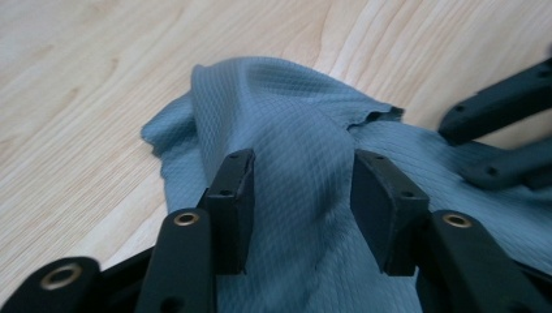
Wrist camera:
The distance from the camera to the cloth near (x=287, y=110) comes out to 10.6cm.
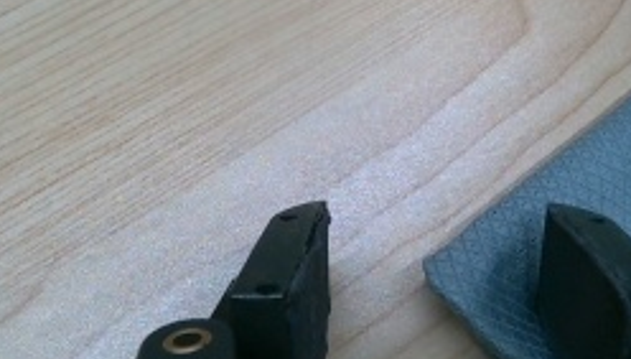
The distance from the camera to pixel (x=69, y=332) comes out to 11.0cm.
